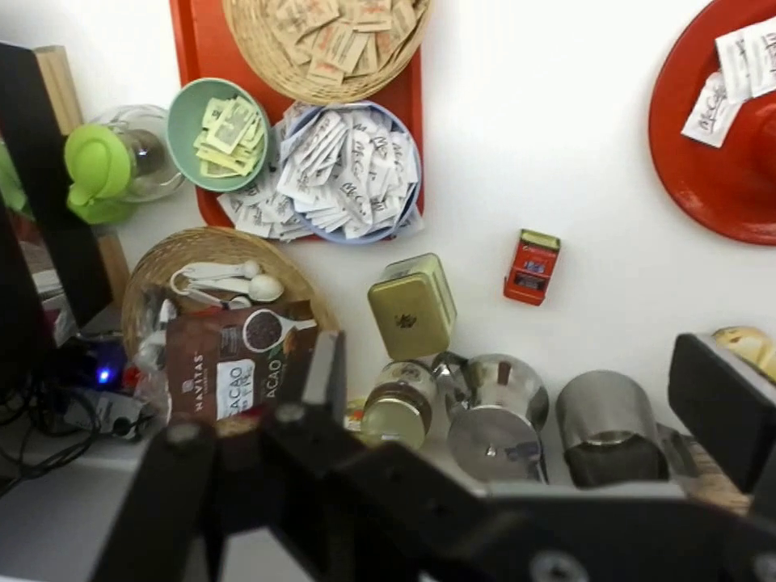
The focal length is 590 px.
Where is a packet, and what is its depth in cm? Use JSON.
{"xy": [240, 350], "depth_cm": 64.9}
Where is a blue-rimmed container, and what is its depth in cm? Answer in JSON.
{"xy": [337, 237], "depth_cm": 63.5}
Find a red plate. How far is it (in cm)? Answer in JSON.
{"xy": [718, 184], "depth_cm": 60.3}
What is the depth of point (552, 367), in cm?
70.6
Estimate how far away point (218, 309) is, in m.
0.714
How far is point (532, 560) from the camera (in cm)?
7.3
